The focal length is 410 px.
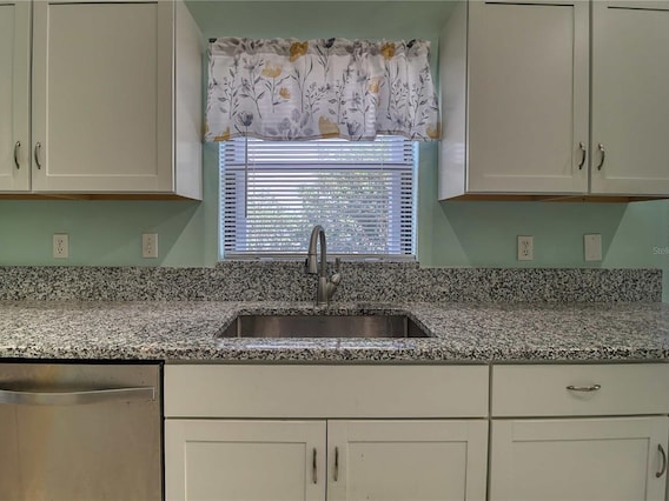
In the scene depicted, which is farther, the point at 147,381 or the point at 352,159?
the point at 352,159

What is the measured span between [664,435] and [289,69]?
1.77 metres

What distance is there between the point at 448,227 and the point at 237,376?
3.77 feet

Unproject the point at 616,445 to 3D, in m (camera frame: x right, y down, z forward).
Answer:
(0.80, 0.55, 1.19)

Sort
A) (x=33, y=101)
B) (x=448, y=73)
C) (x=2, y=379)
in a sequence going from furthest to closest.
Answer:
(x=448, y=73), (x=33, y=101), (x=2, y=379)

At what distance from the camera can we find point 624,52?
1520 millimetres

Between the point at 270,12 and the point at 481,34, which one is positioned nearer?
the point at 481,34

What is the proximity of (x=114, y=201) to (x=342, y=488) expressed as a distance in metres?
1.46

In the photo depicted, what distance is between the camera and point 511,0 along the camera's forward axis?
1.49 metres

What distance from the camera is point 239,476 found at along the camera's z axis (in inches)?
44.2

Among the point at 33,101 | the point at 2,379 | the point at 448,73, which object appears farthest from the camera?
the point at 448,73

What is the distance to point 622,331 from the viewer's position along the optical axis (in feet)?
4.37

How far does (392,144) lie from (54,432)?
1617 millimetres

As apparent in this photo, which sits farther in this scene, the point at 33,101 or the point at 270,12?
the point at 270,12

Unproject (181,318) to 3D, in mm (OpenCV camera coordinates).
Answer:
(-541, 240, 1418)

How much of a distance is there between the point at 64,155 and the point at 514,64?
1.66 m

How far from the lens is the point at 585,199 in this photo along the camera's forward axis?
1.78 meters

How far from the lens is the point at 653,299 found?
72.8 inches

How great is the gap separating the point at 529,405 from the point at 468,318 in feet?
1.24

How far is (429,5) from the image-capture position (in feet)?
5.76

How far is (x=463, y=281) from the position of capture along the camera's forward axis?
5.93 ft

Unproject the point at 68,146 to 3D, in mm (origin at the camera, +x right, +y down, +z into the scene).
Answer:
(-958, -376, 1426)

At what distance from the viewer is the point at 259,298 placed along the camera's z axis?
1778mm
